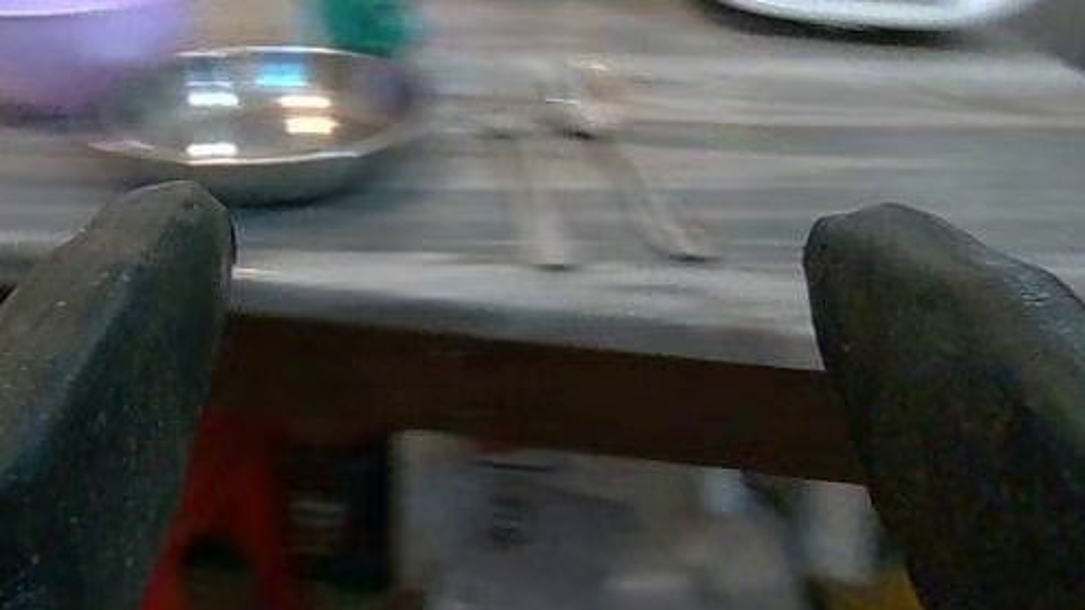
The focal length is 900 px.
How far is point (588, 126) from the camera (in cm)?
47.2
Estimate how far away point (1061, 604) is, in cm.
6.2
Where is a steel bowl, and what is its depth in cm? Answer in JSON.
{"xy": [274, 126], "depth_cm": 44.8}
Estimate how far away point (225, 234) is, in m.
0.103
